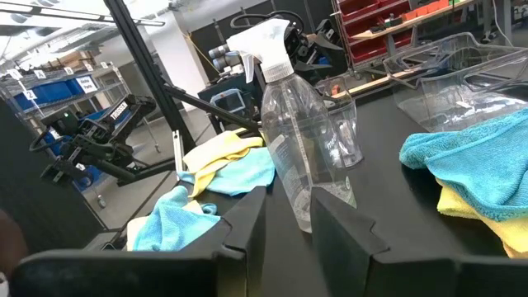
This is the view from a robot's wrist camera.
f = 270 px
Query: Determine the axial distance between the fingertips and the blue towel seen at (175, 226). (Unit: meters) Tell me briefly.
Result: Close to 0.193 m.
Query: How far forward must the end effector still travel before its fingertips draw level with the teal cloth seen at (475, 157), in meters? Tell me briefly.
Result: Estimated 0.164 m.
Query: Could you tell me the side and height adjustment to line the gripper up with the blue towel seen at (175, 226), in meters? Tell me briefly.
Result: About 0.128 m left and 0.158 m down.
Query: does the gripper need to shift right to line up with the teal cloth seen at (475, 157)
Result: yes
